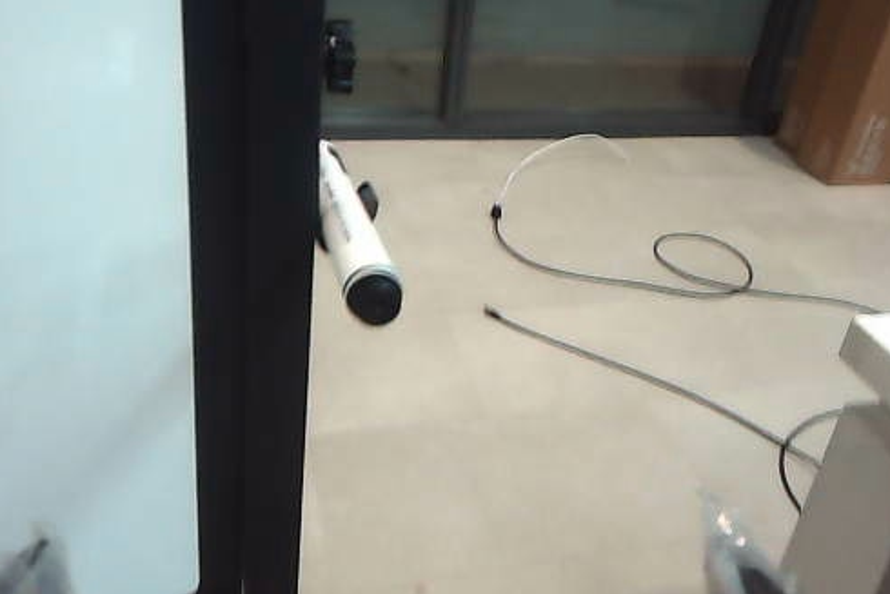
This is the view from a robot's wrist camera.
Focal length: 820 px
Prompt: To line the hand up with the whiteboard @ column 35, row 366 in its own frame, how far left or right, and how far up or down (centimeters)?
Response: 12.7cm left, 9.2cm down

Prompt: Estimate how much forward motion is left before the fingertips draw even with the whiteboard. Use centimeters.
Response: roughly 13.5cm

